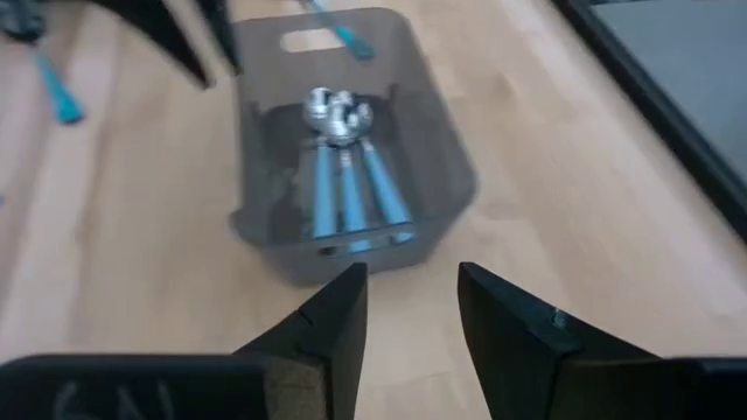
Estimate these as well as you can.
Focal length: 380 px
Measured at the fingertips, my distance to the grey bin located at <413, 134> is 8.4 in.
